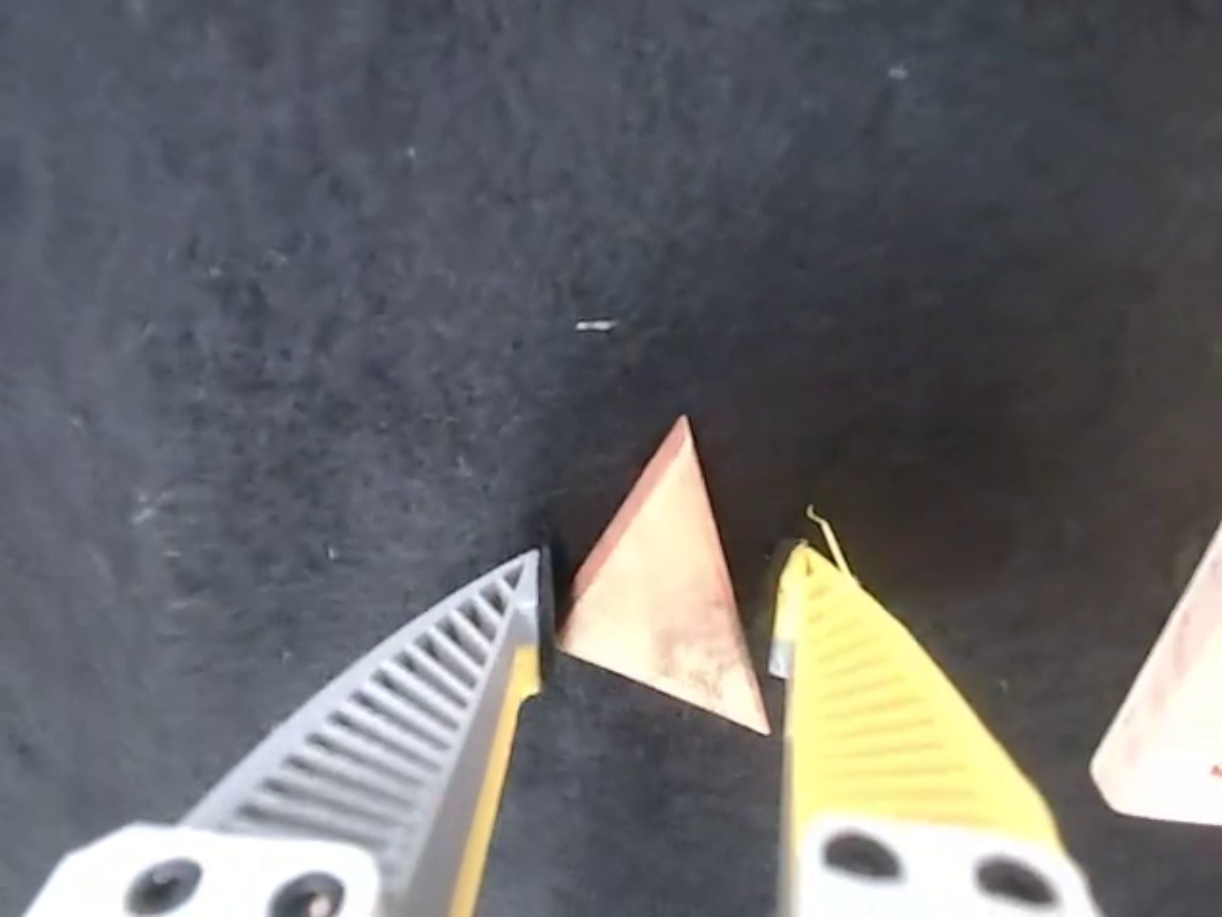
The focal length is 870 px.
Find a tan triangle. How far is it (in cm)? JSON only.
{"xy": [659, 633], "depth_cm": 11.2}
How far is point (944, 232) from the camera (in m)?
0.095
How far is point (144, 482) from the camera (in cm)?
11.0
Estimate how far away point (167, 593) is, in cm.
11.9
